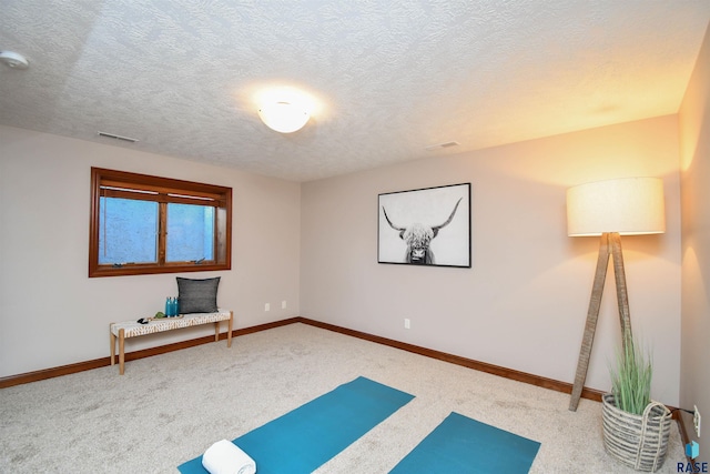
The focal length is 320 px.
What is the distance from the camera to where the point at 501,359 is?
3.27 metres

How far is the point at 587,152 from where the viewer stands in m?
2.84

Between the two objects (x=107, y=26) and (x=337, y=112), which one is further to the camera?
(x=337, y=112)

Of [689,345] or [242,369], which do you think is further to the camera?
[242,369]

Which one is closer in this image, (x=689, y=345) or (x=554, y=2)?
(x=554, y=2)

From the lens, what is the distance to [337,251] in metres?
4.89

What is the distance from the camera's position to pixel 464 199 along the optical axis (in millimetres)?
3562

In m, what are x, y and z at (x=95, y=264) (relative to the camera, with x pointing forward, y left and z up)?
(3.43, 2.78, -0.30)

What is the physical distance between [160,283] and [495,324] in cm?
388

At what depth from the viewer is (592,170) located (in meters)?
2.81

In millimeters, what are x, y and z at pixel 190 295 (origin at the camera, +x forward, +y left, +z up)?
(3930, 2028, -724)

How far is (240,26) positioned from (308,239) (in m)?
3.91

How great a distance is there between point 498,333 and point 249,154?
11.2ft

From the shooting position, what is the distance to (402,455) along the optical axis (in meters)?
2.01

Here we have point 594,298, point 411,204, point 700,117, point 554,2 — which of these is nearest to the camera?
point 554,2

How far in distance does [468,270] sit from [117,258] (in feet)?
13.1

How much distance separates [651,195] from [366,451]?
8.41 ft

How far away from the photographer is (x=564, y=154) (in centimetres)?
295

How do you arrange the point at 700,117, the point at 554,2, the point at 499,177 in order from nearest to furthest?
the point at 554,2 < the point at 700,117 < the point at 499,177

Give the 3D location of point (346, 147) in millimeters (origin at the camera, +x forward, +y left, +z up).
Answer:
(3473, 91, 978)

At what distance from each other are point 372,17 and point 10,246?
12.3ft

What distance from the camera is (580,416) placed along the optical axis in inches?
97.2

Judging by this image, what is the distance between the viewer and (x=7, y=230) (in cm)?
292
